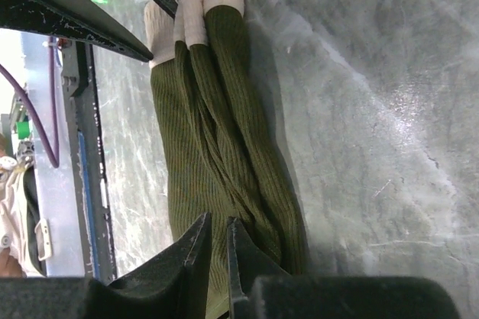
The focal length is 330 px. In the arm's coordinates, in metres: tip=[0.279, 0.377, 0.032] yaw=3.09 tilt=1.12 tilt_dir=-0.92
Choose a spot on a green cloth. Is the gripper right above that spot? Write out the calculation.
Green cloth: at (228, 181)
Going straight down, the gripper lands at: (249, 217)
Offset right in the image ≈ 0.004 m
Offset up in the image ≈ 0.019 m
Image right, in the arm's axes = (cos(yaw), sin(yaw)) = (cos(3.09), sin(3.09)) = (-0.999, 0.052)
Image up, in the arm's axes = (-sin(yaw), cos(yaw)) = (-0.052, -0.999)
Move = offset right × image right + offset up × image up = 0.004 × (-0.999, 0.052) + 0.019 × (-0.052, -0.999) = (-0.005, -0.019) m
Goal = tip + move = (0.279, 0.377) + (-0.005, -0.019) = (0.274, 0.358) m
Length of the move = √((-0.005)² + (-0.019)²) = 0.01965 m
Lined up (within 0.02 m)? 0.01965 < 0.02, so yes
